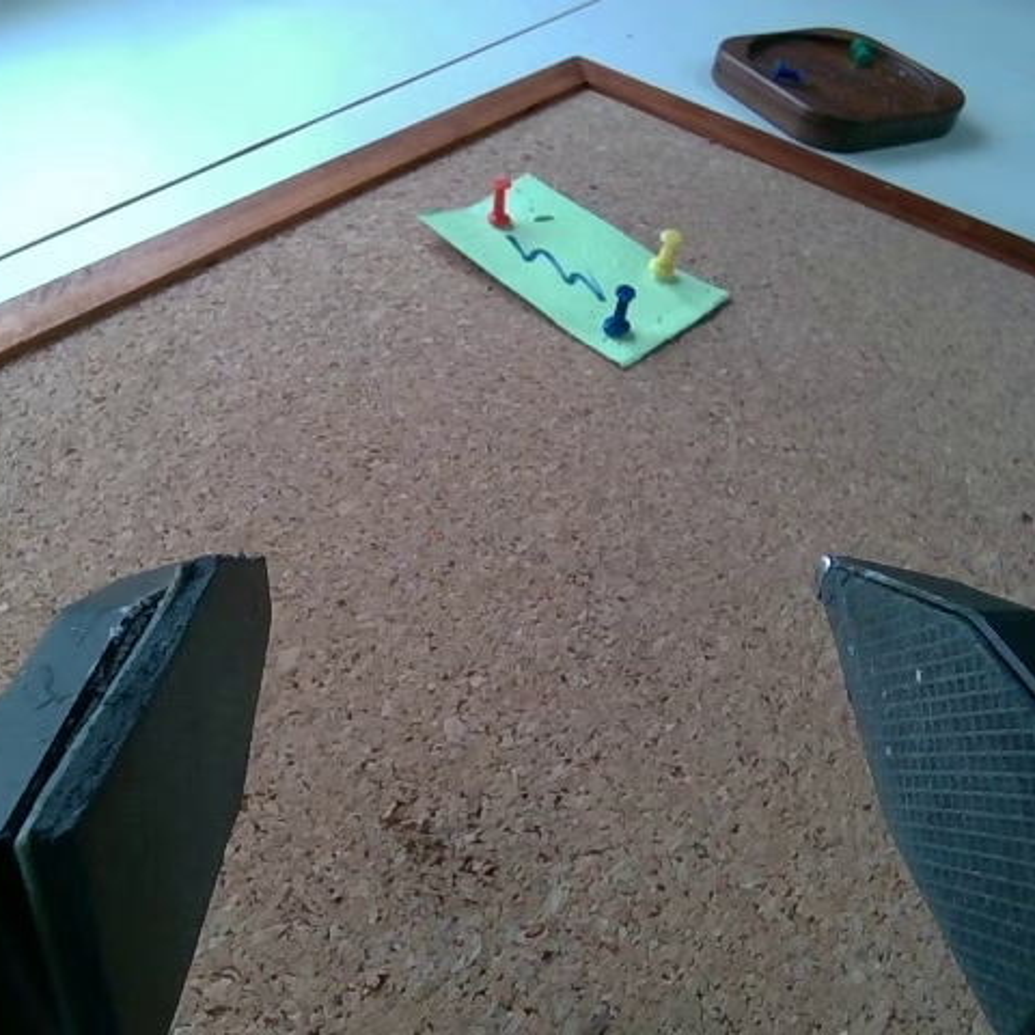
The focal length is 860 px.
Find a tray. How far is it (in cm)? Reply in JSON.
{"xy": [837, 87], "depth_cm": 36.1}
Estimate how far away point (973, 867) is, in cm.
7.3
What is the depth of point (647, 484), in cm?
19.8
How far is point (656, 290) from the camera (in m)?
0.249
